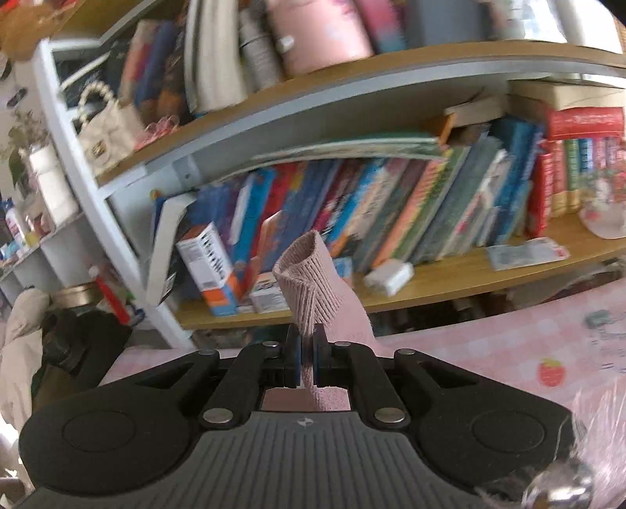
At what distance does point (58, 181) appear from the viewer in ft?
1.19

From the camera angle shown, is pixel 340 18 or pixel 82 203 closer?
pixel 340 18

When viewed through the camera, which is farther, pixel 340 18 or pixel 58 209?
pixel 58 209

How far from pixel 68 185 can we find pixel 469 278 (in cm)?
65.5

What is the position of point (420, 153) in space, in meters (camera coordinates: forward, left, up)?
(0.296, -0.133, 0.122)

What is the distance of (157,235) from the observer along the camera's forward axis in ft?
1.24

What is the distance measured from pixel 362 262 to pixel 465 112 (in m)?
0.27

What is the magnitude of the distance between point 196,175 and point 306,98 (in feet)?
1.17

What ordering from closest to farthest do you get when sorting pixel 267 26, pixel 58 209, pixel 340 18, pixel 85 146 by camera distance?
pixel 340 18 → pixel 267 26 → pixel 85 146 → pixel 58 209

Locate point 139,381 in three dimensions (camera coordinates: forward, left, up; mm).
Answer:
(66, 44, -33)

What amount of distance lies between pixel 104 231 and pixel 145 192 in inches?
6.05

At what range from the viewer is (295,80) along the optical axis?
24.5 centimetres

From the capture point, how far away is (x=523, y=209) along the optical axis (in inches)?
13.18

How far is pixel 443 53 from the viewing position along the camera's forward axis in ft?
0.66

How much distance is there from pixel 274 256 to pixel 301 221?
0.07 metres

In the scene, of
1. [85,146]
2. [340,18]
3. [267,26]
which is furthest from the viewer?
[85,146]

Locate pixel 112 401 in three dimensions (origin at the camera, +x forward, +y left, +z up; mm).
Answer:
(53, 45, -33)

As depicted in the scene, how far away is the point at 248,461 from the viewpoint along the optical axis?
0.04 m

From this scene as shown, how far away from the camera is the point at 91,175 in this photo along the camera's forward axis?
34.4cm

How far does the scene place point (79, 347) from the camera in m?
0.47

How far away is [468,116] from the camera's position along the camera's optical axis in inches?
12.58

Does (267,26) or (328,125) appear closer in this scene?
(267,26)

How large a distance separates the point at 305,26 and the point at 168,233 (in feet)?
1.02
